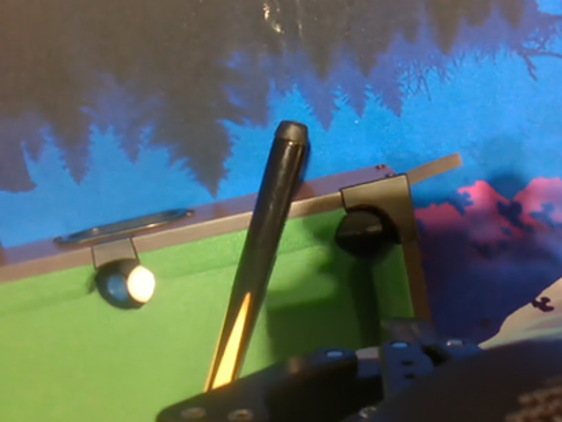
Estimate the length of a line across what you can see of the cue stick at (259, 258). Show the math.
Physical span ≈ 1.8 cm
Opposite edges: (242, 254), (274, 263)
Span in pixels = √((274 − 242)² + (263 − 254)²) = 33 px
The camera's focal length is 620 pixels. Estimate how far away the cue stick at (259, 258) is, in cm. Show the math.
Depth = focal length × physical span / span in pixels = 620 × 1.8 / 33 = 33.8 cm
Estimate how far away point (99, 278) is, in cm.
36.7
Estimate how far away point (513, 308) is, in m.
0.44
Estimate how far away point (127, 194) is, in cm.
41.9
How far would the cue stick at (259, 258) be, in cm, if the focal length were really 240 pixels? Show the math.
Depth = focal length × physical span / span in pixels = 240 × 1.8 / 33 = 13.1 cm
